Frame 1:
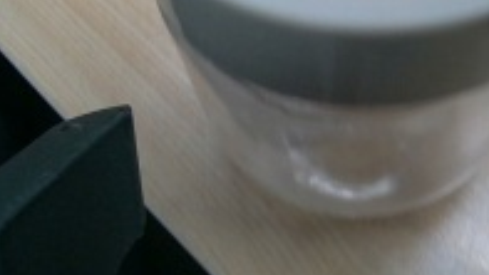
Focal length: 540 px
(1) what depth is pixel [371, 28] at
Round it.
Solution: ~6 centimetres
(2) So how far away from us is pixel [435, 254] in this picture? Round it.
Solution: ~14 centimetres
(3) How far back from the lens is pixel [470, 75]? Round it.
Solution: ~7 centimetres
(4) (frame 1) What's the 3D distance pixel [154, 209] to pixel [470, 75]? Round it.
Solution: ~10 centimetres
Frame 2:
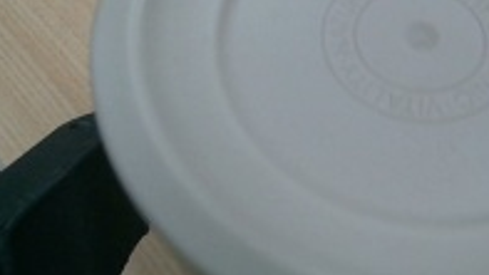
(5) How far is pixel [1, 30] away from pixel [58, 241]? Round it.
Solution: ~13 centimetres
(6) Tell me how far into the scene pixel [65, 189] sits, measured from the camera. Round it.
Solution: ~7 centimetres
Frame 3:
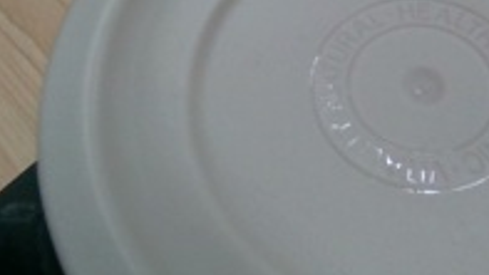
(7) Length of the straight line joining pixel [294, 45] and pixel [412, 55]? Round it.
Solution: ~2 centimetres
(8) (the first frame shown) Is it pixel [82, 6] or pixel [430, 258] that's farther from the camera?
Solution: pixel [82, 6]
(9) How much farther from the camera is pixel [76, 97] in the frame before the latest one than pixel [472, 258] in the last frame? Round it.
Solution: 10 centimetres
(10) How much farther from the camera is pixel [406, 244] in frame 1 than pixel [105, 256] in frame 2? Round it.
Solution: 5 centimetres
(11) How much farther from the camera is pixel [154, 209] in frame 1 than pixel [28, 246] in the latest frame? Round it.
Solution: 9 centimetres
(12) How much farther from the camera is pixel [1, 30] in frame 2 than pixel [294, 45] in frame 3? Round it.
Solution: 10 centimetres
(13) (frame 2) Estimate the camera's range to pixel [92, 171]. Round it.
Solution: ~8 centimetres
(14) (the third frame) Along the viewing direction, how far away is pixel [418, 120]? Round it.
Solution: ~7 centimetres
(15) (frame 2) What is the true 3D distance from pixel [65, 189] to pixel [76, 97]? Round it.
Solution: ~10 centimetres
